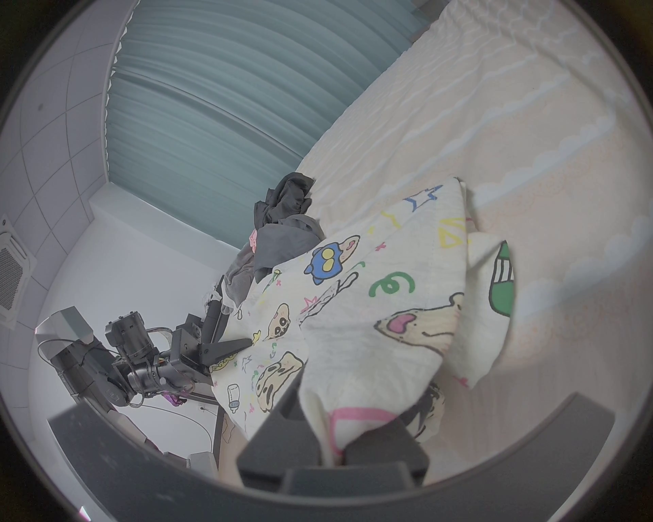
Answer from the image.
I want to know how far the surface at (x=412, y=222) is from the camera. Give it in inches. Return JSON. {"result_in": 4.4}
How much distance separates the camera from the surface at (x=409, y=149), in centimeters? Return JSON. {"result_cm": 18.6}
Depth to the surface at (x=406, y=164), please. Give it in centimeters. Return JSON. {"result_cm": 17.9}
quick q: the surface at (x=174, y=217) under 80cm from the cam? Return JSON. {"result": false}
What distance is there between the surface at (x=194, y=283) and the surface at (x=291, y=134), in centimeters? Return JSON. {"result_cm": 207.9}
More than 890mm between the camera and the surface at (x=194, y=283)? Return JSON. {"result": true}
